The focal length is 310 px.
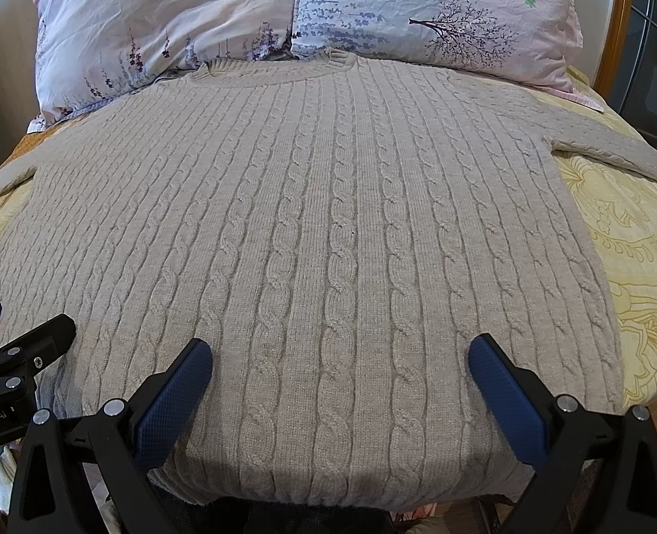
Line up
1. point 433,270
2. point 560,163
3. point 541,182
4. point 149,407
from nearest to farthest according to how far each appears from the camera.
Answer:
1. point 149,407
2. point 433,270
3. point 541,182
4. point 560,163

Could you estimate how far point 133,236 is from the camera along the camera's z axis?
150mm

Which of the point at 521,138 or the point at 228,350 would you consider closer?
the point at 228,350

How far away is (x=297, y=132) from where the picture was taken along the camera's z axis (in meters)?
0.207

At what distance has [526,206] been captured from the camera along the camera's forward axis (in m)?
0.149

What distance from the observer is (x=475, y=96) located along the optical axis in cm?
24.5

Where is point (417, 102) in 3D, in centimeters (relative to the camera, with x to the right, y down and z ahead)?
(7.7, -14.4, 23.5)

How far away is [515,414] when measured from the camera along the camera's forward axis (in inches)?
2.64

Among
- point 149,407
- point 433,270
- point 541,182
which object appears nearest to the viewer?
point 149,407

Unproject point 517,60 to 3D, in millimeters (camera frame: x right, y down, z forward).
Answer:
(241, -264, 275)

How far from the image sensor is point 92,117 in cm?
30.0

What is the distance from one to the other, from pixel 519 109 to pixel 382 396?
0.295 meters

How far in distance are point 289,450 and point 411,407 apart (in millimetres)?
43

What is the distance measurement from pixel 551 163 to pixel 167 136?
0.310m

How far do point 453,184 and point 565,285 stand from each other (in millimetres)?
85

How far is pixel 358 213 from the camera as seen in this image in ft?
0.492

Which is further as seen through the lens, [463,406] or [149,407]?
[463,406]

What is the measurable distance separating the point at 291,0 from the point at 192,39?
0.147 meters

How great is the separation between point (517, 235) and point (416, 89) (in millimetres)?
197

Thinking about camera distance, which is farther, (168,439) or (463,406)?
(463,406)

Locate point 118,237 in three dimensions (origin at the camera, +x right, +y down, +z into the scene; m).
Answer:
(-0.124, -0.016, 0.150)

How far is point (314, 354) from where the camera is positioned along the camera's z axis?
0.352 ft

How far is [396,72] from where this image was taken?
0.282 metres
